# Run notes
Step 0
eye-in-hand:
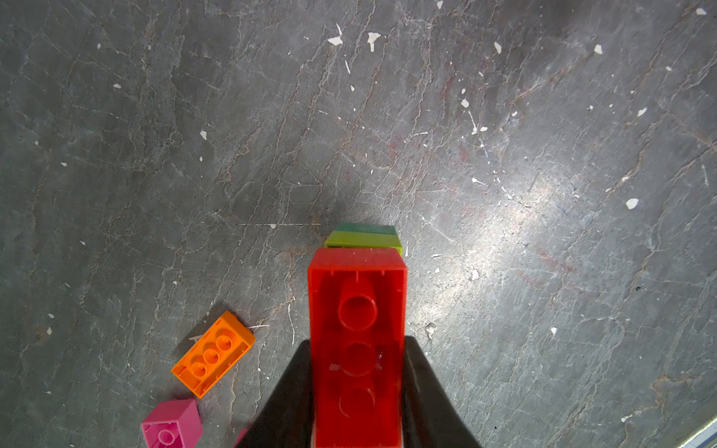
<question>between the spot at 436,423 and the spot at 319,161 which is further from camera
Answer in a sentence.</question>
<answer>The spot at 319,161 is the farther one.</answer>
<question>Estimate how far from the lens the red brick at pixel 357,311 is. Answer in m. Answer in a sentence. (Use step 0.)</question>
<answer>It's 0.077 metres away.</answer>
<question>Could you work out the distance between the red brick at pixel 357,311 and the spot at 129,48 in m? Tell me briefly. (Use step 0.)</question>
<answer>About 0.229 metres apart.</answer>
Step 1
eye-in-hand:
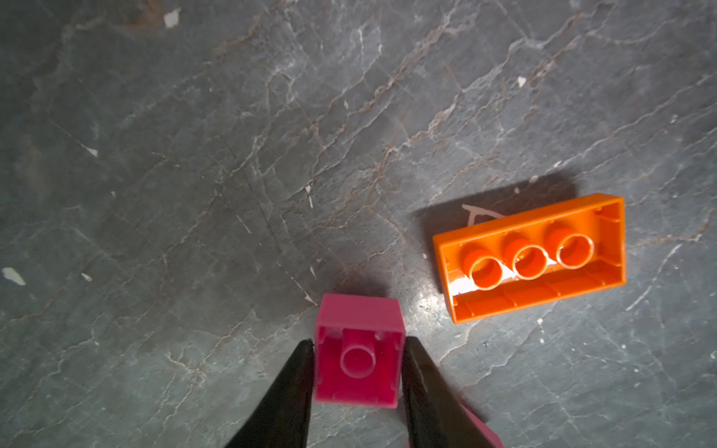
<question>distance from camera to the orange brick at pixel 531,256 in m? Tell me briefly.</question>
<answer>Close to 0.096 metres.</answer>
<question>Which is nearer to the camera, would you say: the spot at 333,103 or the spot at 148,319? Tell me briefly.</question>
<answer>The spot at 333,103, by the look of it.</answer>
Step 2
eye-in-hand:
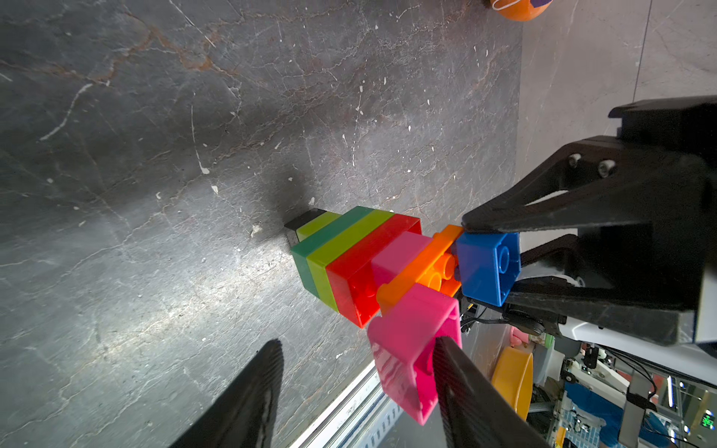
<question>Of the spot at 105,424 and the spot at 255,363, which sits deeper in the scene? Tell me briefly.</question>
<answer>The spot at 105,424.</answer>
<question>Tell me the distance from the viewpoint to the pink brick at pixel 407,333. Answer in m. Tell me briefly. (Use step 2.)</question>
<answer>0.084 metres from the camera.</answer>
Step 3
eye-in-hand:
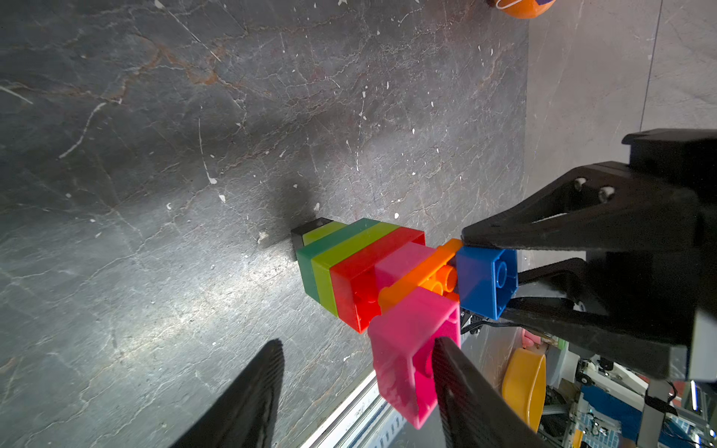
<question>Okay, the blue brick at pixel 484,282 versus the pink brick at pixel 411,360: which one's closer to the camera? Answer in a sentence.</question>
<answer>The pink brick is closer to the camera.</answer>
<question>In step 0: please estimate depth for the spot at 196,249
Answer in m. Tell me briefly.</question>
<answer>Looks like 0.193 metres.</answer>
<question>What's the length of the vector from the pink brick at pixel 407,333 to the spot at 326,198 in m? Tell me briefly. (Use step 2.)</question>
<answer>Best guess: 0.159 metres.</answer>
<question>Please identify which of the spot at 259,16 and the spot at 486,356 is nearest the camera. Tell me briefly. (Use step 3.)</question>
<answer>The spot at 259,16, it seems.</answer>
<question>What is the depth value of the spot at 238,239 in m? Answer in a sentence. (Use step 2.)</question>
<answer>I'd estimate 0.180 metres.</answer>
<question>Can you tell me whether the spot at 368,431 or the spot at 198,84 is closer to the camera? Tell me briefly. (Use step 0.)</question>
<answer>The spot at 368,431, it seems.</answer>
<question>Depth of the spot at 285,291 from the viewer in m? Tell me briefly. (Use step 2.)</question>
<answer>Roughly 0.212 metres.</answer>
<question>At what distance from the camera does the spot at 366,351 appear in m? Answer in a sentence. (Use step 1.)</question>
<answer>The camera is 0.088 metres from the spot at 366,351.</answer>
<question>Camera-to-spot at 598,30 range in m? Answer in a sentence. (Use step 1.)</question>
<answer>It's 0.086 metres away.</answer>
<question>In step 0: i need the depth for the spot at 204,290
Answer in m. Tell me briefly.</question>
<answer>Close to 0.199 metres.</answer>
